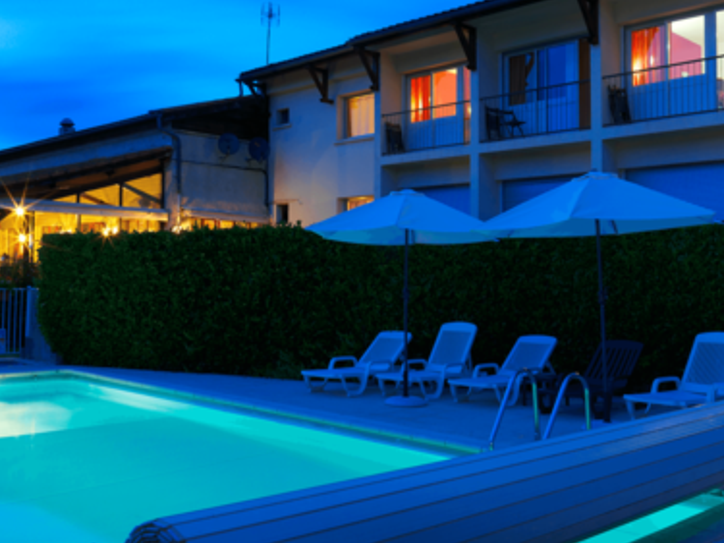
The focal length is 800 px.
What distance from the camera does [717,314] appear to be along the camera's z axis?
9501 mm

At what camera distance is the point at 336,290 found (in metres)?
13.0

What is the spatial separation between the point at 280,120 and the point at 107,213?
6416 mm

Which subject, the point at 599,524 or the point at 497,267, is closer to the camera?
the point at 599,524

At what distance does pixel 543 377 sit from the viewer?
8357 mm

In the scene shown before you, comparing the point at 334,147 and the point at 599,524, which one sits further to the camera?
the point at 334,147

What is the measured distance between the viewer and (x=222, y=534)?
250 centimetres

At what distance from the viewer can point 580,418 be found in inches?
349

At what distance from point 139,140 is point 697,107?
14726 millimetres

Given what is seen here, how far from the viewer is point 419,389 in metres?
11.0

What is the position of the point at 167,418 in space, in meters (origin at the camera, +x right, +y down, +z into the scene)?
(-2.56, 1.93, 10.74)

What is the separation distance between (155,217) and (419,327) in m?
10.3

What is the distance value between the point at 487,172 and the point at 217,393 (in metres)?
10.3

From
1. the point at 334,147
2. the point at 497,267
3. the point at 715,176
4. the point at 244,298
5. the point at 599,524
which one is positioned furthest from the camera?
the point at 334,147

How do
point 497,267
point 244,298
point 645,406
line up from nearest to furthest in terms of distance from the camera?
point 645,406 → point 497,267 → point 244,298

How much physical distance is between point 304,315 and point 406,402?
377cm

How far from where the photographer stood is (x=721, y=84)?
16.2 metres

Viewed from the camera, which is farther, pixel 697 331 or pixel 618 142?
pixel 618 142

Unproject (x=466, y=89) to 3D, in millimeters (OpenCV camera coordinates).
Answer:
(2661, -4610, 20173)

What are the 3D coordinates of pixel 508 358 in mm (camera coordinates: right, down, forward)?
(1927, 1132, 10421)

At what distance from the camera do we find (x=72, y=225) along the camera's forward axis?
21448 mm

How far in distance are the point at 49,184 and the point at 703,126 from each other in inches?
576

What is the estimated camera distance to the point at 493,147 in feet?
60.9
